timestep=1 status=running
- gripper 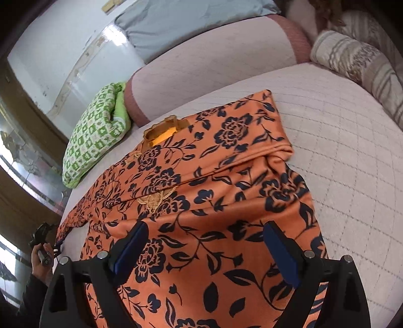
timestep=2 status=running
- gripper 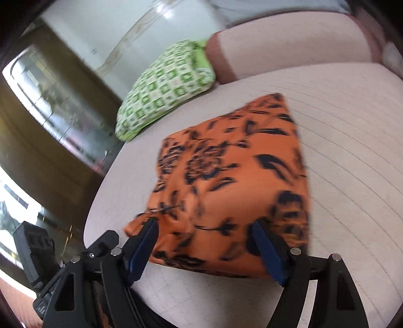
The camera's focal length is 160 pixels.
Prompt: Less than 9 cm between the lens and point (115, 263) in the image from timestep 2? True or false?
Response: True

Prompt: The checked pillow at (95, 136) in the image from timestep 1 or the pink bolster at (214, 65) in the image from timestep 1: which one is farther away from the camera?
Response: The checked pillow

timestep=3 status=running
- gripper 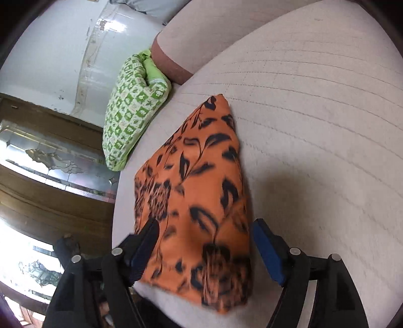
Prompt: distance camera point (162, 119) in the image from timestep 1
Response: 53.1 cm

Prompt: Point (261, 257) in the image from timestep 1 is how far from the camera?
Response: 13.1 cm

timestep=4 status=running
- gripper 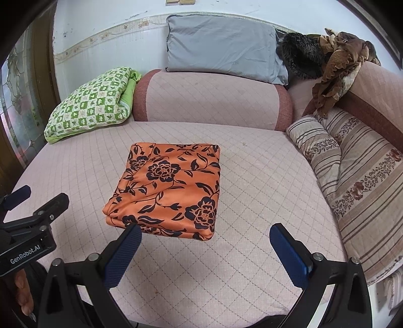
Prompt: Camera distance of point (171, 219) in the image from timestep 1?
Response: 17.7 cm

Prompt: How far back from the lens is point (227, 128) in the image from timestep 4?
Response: 64.5 cm

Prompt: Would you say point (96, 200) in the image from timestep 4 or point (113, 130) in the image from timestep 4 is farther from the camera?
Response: Point (113, 130) in the image from timestep 4

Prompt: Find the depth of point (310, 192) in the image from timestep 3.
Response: 11.1 cm

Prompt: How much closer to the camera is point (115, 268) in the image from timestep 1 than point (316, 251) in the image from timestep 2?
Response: 4.6 cm

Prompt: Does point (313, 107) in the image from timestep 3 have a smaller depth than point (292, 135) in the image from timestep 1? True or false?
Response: True

